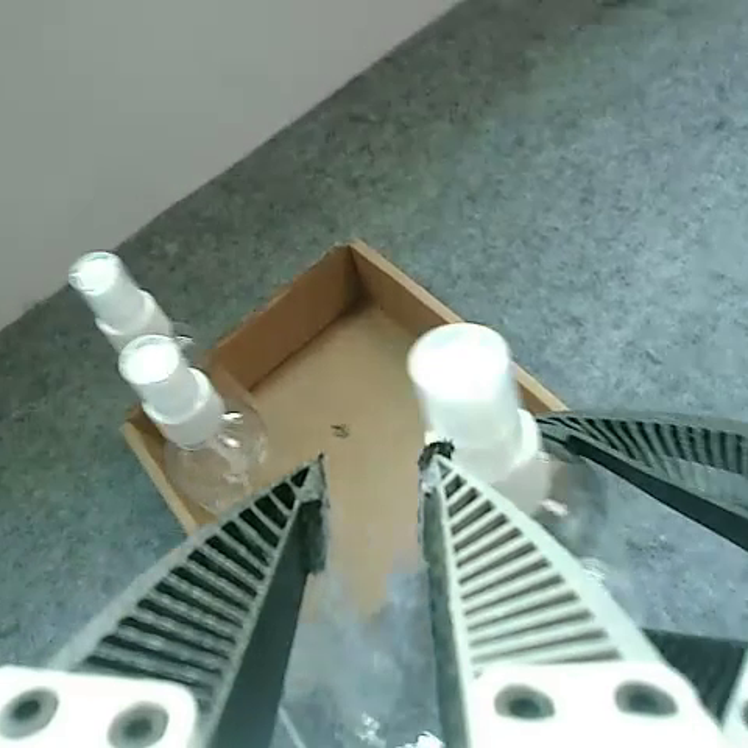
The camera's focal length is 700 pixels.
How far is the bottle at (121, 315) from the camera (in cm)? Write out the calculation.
Physical span ≈ 2.2 cm
Edges: (104, 333), (146, 291)
Span in the image = √((146 - 104)² + (333 - 291)²) = 59 px
Distance from the camera = focal length × physical span / span in the image = 700 × 2.2 / 59 = 26.1 cm
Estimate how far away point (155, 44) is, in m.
0.41
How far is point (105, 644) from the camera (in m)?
0.09
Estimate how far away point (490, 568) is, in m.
0.10
